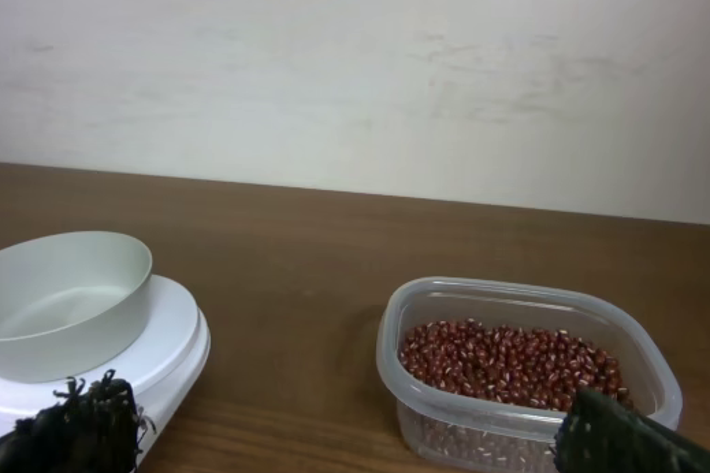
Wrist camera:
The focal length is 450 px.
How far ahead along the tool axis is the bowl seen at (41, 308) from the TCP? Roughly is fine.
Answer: 20 cm in the pointing direction.
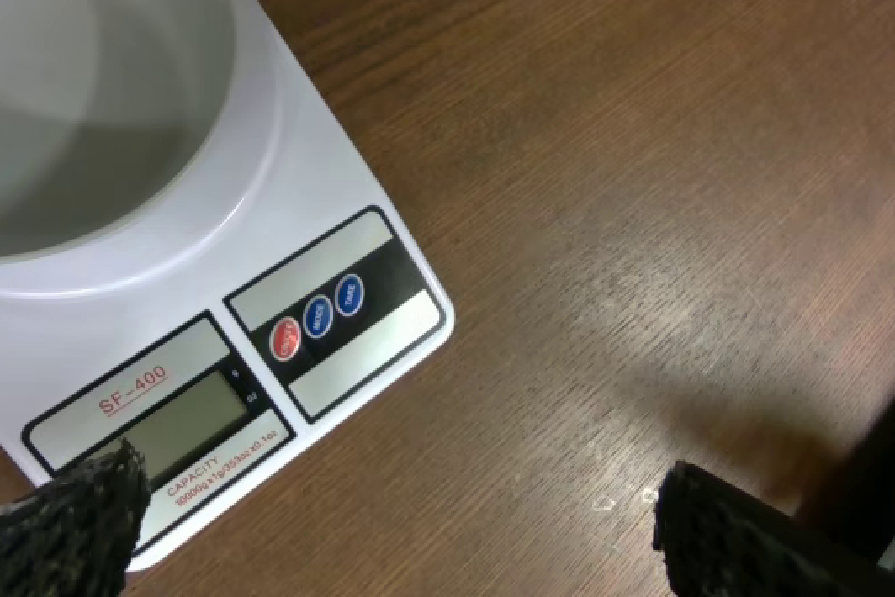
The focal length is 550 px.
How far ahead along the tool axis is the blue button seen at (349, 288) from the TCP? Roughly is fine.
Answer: 12 cm in the pointing direction.
